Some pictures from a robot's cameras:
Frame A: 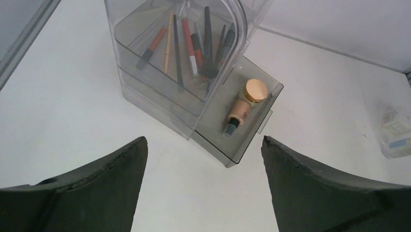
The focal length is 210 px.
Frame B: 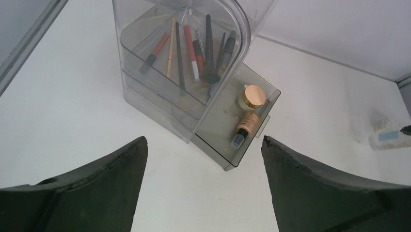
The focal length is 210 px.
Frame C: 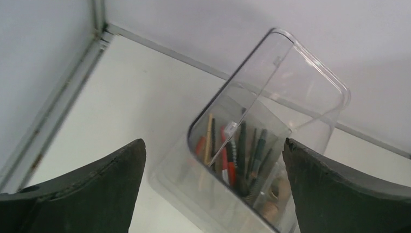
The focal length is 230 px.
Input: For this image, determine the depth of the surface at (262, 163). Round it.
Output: 48 centimetres.
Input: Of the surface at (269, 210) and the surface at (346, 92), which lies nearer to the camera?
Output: The surface at (346, 92), I think.
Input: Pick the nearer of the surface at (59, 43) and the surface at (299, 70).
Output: The surface at (299, 70).
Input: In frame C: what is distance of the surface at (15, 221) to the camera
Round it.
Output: Maybe 6 centimetres.
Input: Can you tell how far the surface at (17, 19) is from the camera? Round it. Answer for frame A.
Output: I'd estimate 47 centimetres.
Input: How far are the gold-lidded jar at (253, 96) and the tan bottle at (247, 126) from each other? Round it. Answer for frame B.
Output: Somewhere around 7 centimetres.
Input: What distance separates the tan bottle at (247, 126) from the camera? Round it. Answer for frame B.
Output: Roughly 46 centimetres.
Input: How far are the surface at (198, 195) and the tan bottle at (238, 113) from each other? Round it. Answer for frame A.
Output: approx 19 centimetres
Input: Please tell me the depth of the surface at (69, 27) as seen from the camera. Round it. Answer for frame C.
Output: That's 50 centimetres.
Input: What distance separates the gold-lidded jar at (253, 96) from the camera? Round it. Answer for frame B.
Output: It's 48 centimetres away.
